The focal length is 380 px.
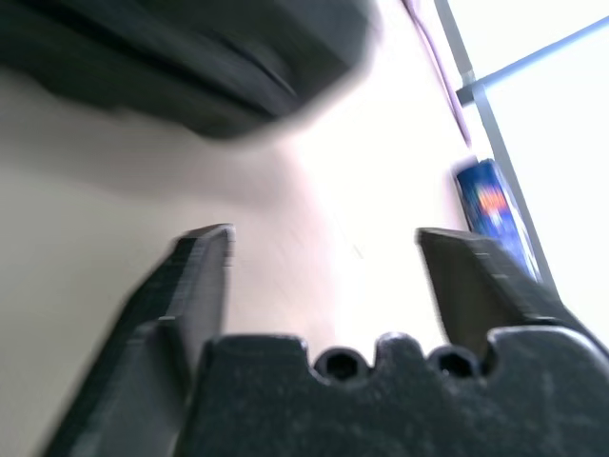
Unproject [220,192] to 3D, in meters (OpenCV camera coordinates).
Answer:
(-0.029, -0.012, 0.134)

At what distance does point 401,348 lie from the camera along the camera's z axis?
5.9 cm

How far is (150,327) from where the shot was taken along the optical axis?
64 mm

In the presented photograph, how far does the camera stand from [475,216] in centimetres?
41.9

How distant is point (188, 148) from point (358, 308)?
4.38 inches

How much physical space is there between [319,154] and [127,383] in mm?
166

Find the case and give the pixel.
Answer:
(191, 57)

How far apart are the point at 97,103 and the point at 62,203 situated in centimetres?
3.4

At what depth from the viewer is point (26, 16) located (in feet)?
0.267

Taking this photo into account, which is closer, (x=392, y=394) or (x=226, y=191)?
(x=392, y=394)

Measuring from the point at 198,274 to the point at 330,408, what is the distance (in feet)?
0.133

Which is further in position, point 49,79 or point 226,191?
point 226,191

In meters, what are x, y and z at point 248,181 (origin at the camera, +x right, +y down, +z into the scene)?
(-0.021, -0.018, 0.150)

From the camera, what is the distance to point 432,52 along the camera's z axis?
0.716 metres

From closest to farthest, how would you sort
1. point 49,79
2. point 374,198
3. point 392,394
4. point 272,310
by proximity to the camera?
1. point 392,394
2. point 49,79
3. point 272,310
4. point 374,198

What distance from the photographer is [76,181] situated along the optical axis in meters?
0.096

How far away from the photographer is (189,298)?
70mm

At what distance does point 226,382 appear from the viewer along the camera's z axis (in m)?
0.051
